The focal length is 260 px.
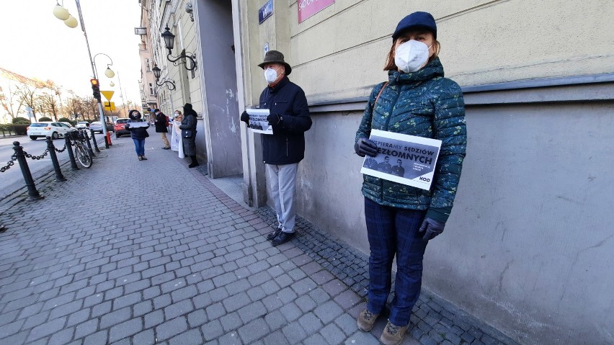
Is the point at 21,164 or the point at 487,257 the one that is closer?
the point at 487,257

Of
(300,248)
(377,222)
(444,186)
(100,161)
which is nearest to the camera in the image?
(444,186)

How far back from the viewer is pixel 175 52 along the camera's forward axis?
36.9ft

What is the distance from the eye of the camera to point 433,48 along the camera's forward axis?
1579 mm

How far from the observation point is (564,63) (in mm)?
1495

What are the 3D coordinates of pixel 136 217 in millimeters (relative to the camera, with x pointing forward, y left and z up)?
(4277, 2815, -750)

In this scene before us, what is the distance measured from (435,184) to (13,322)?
11.6 feet

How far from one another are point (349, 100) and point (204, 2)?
5.42 m

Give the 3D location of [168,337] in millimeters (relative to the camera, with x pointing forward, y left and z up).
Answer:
(2016, 1080, -1285)

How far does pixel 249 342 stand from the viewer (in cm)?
197

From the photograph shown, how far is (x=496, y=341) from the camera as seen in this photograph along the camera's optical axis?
192 centimetres

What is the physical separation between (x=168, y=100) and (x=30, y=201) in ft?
35.9

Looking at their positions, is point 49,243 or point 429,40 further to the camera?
point 49,243

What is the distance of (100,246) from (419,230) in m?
3.87

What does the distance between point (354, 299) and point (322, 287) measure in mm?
336

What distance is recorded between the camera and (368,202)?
1945 mm

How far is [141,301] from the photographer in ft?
7.86

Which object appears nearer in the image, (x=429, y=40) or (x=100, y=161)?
(x=429, y=40)

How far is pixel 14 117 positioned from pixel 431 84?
54.3m

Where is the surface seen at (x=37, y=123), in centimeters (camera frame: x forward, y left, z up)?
(2134, 2218, 404)

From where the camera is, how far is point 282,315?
87.2 inches

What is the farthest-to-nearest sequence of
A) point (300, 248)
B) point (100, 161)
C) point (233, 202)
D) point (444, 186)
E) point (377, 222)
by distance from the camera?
point (100, 161) → point (233, 202) → point (300, 248) → point (377, 222) → point (444, 186)

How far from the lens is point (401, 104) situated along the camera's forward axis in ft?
5.35
